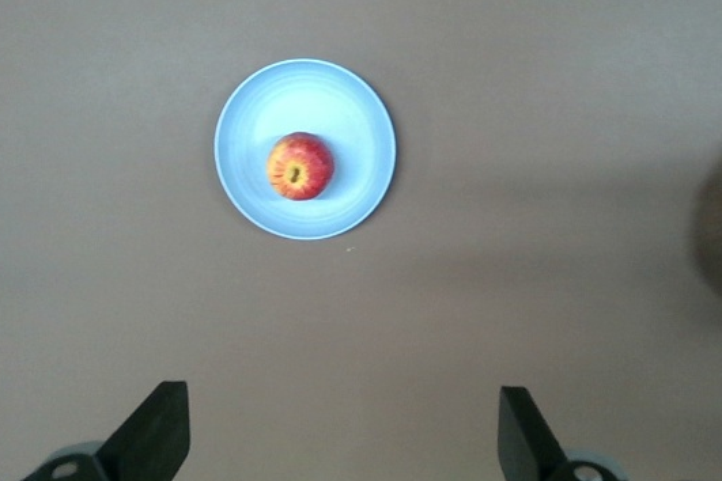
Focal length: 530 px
Prompt: Is the apple seen at [299, 167] at a distance of less than 700 millimetres from the tips of the gripper fingers?
Response: yes

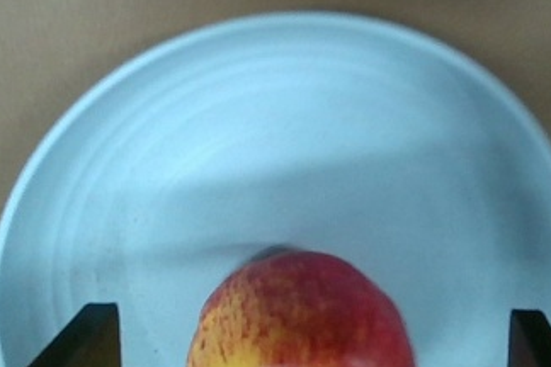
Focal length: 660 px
Prompt: Is the light blue plate seen at [342, 135] at a distance of less than 110 millimetres from the tips of the gripper fingers?
Response: yes

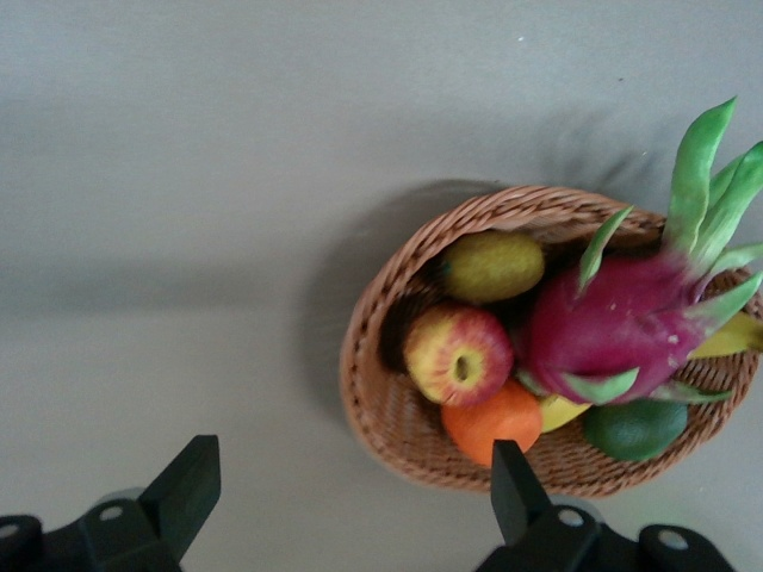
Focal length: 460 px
Prompt: Is the banana seen at [740, 334] at a distance of less than 600 millimetres from the tips of the gripper fingers?
Response: yes

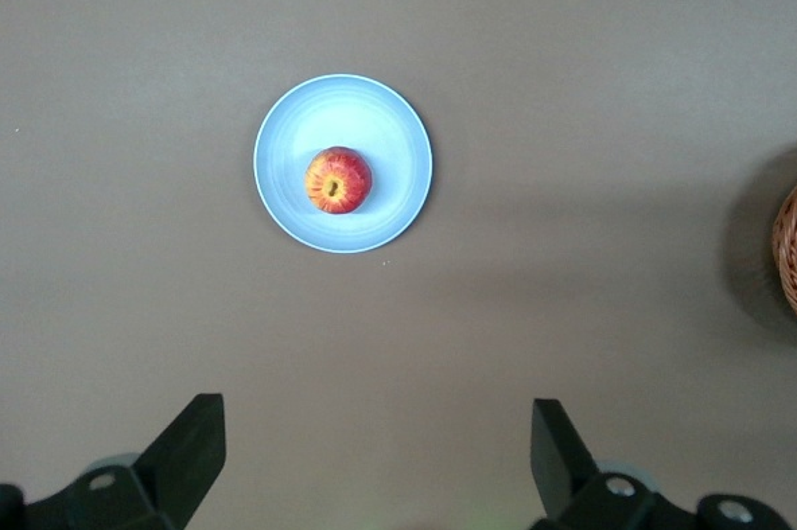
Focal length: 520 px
Prompt: Is the apple seen at [337, 179] at a distance of less than 180 millimetres from the tips of the gripper fingers?
Response: no

